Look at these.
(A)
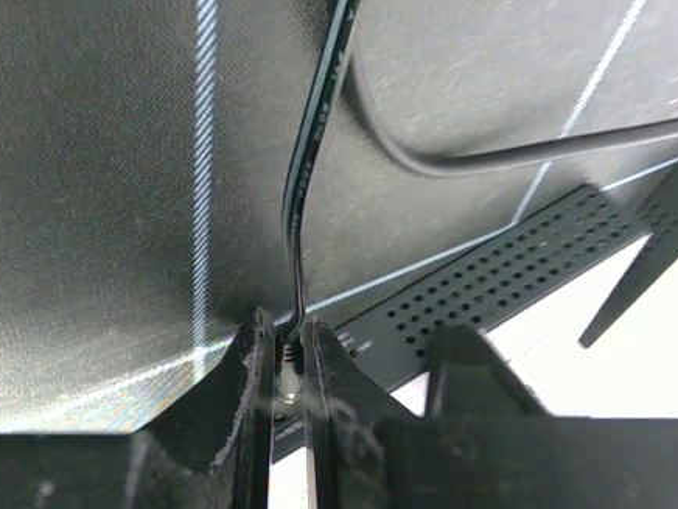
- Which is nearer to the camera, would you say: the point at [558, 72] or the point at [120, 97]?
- Looks like the point at [120, 97].
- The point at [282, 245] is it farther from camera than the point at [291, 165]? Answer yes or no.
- Yes.
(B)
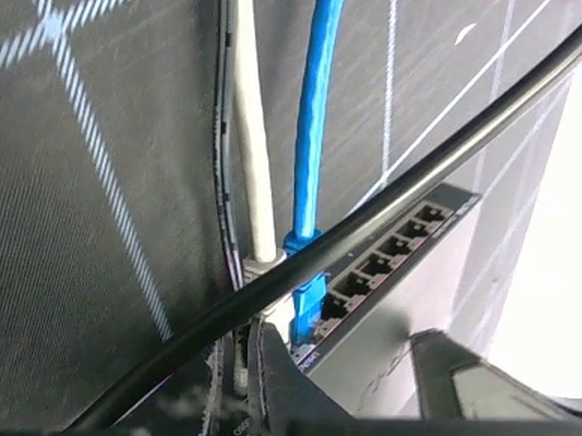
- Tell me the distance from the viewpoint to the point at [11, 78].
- The depth is 8.7 cm.
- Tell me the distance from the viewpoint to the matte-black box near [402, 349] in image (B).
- Depth: 23.1 cm.
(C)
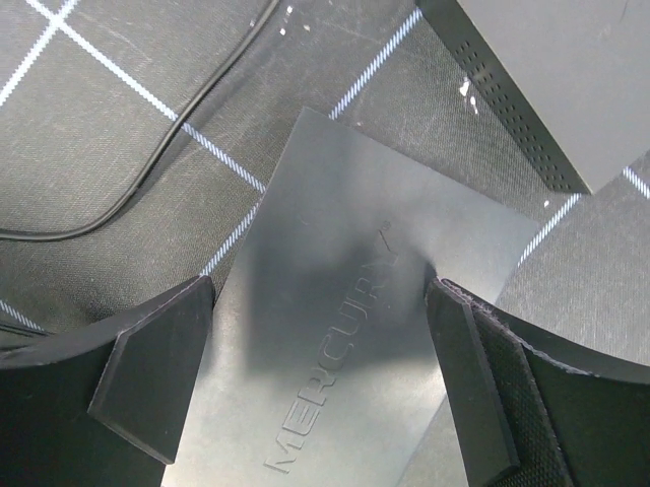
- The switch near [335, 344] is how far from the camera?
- It's about 15.2 cm away.
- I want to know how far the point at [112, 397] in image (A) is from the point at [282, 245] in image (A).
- Estimated: 5.4 cm.
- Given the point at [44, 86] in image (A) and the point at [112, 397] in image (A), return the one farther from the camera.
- The point at [112, 397] in image (A), it's more distant.
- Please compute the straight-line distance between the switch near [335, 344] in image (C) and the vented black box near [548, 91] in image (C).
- It comes to 12.2 cm.
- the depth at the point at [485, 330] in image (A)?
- Close to 18.0 cm.
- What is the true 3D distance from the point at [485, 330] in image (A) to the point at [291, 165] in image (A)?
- Around 9.7 cm.
